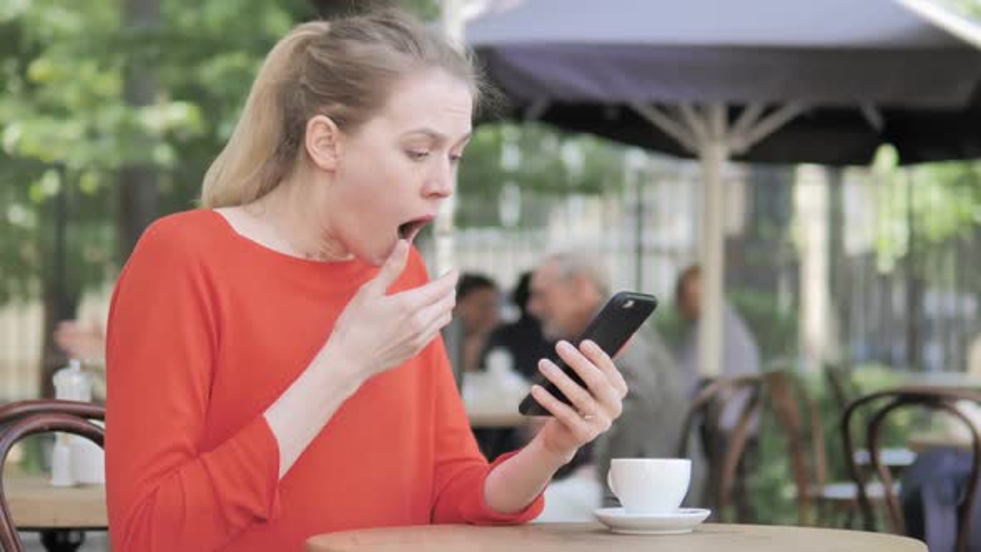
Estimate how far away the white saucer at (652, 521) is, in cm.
270.9
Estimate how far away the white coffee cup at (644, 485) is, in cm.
277.7
